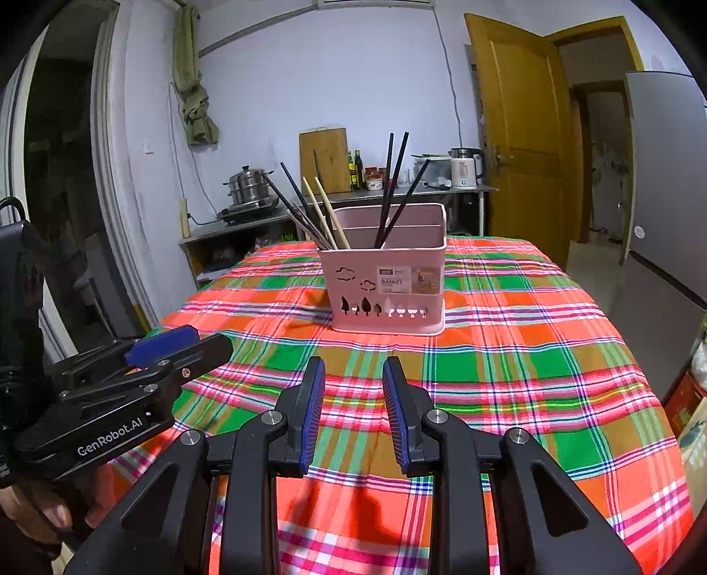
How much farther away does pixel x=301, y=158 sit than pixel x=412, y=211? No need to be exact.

1.27 m

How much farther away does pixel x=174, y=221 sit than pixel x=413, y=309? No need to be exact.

0.95 m

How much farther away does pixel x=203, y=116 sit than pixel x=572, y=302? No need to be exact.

1.03 m

